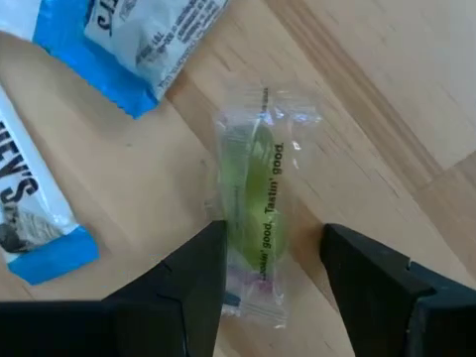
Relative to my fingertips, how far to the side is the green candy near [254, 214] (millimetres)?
Left by 9 mm
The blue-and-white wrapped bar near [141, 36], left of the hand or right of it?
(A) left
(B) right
A
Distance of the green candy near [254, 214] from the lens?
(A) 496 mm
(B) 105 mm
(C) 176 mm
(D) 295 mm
B
